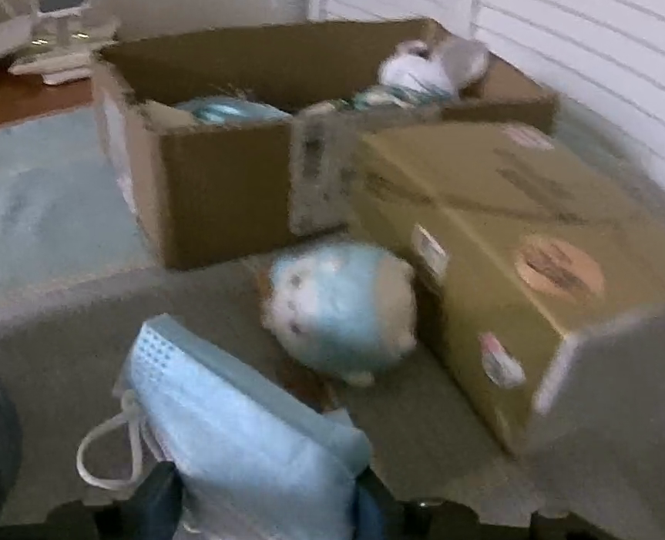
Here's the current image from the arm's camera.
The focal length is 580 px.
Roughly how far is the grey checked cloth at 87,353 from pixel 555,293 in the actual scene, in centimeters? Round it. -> around 17 centimeters
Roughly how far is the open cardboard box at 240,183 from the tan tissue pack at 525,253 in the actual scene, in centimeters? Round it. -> around 12 centimeters
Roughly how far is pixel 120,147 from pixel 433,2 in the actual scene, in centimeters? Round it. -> around 51 centimeters
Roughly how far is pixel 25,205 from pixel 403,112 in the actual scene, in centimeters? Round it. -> around 20 centimeters
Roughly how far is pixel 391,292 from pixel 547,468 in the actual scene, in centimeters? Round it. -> around 8 centimeters
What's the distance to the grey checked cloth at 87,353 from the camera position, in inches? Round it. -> around 8 inches
